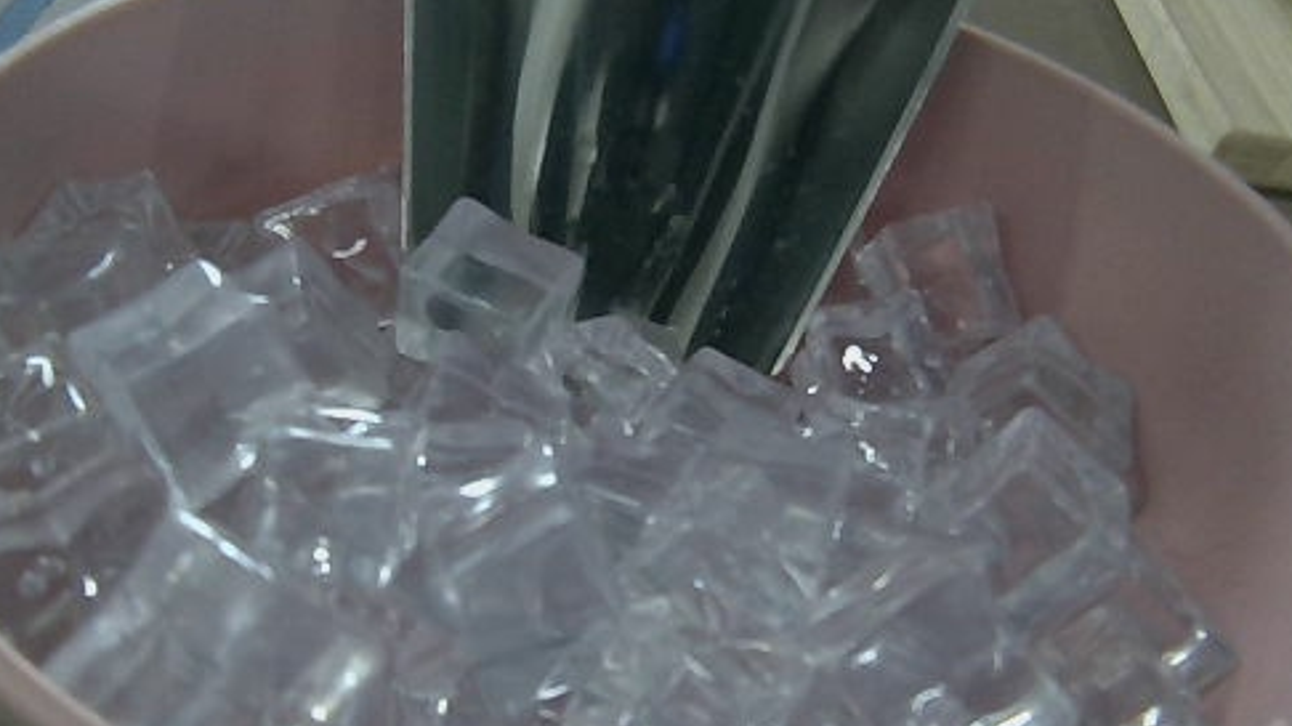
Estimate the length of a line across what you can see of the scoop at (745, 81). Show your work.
True size ≈ 9.4 cm
Endpoints: (409, 76), (930, 84)
Size in the image = √((930 - 409)² + (84 - 76)²) = 521 px
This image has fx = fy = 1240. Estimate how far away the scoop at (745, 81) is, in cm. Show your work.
Distance = focal length × true size / size in the image = 1240 × 9.4 / 521 = 22.4 cm
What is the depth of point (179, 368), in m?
0.18
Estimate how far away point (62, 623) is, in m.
0.16
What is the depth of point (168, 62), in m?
0.20
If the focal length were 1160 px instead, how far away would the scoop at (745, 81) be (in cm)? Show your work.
Distance = focal length × true size / size in the image = 1160 × 9.4 / 521 = 20.9 cm
